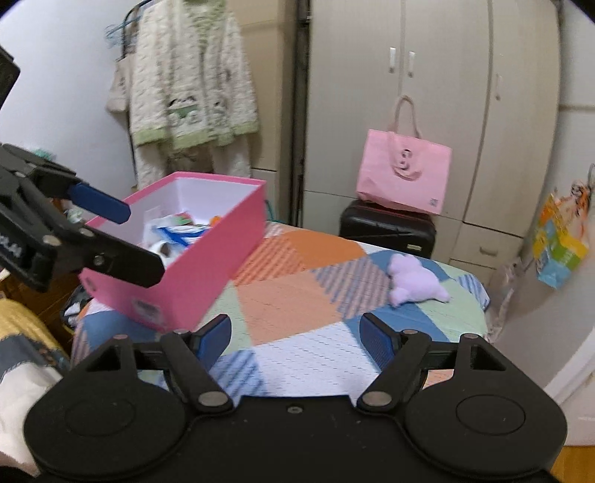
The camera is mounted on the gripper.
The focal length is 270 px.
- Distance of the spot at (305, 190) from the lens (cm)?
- 118.8 centimeters.
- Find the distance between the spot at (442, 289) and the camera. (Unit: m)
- Looks like 0.383 meters.
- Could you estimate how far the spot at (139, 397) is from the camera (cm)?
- 5.1 centimeters.
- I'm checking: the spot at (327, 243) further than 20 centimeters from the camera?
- Yes.
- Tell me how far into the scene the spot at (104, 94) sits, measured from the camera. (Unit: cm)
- Estimated at 100.4 centimeters.
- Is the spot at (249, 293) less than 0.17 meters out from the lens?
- No.
